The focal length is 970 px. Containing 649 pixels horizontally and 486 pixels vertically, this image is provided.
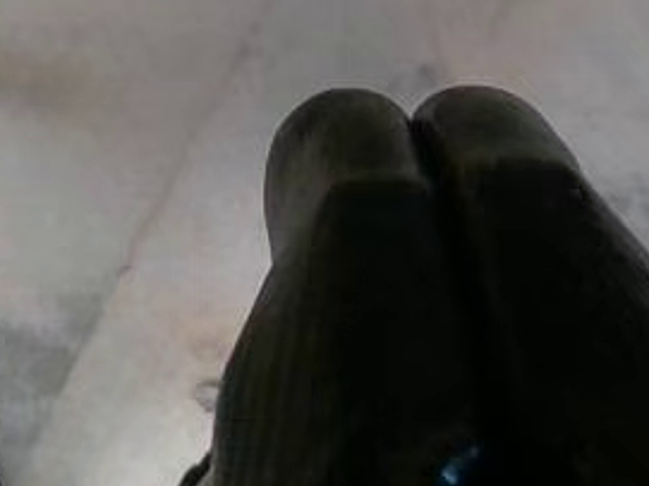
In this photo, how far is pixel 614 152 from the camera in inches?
25.44

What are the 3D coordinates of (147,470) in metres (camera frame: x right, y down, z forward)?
(-0.118, 0.150, 0.664)

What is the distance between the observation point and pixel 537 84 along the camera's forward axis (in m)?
0.64

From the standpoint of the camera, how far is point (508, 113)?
3.46 inches

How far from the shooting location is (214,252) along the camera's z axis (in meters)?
0.66

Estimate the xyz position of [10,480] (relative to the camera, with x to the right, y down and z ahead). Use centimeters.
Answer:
(-21.2, 15.9, 67.3)

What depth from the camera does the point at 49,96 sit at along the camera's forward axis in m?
0.66

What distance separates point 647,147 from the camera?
64.5 centimetres

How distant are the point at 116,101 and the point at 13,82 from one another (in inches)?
2.96

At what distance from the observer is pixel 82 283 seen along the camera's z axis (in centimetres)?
66.2

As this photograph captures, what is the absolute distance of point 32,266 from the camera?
2.181ft

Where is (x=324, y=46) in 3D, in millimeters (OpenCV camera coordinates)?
(0, -134, 648)

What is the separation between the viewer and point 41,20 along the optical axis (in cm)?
65.8
